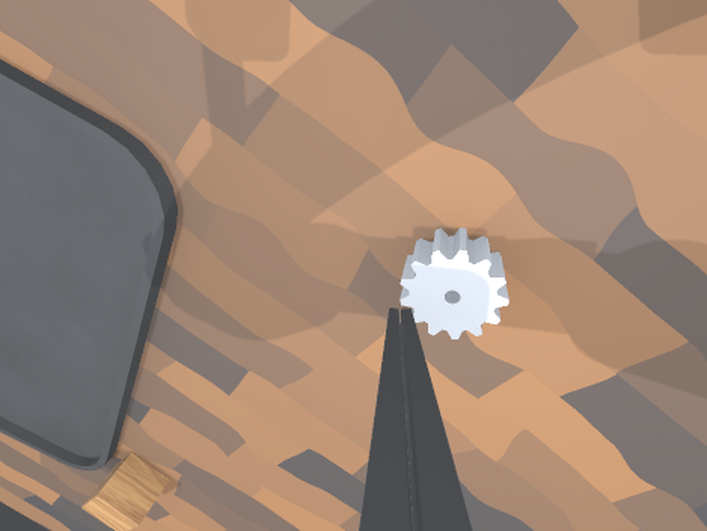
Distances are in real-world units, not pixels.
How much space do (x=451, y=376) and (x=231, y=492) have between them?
22.4cm

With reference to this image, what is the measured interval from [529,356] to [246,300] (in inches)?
5.97

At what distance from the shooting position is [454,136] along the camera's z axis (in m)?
0.15

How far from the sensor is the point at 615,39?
0.12 metres

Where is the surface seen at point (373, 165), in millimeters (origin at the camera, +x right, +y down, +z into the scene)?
(9, -43, 160)

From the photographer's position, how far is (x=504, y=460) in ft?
0.76

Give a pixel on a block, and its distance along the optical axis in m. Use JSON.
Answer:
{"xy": [125, 494], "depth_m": 0.314}

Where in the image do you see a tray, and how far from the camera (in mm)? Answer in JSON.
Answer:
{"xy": [20, 246], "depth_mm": 236}

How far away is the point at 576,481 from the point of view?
0.23 metres

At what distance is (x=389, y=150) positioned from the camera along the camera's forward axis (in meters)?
0.15

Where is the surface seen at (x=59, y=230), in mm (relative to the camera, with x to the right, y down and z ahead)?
(-161, -21, 222)

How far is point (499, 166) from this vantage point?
14.7 centimetres

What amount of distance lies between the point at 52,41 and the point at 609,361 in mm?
292

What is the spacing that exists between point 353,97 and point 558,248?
4.18 inches

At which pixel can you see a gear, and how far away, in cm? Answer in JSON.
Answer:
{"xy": [454, 276], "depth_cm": 15.4}

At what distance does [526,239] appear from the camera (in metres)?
0.16

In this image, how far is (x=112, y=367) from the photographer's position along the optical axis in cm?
27.5
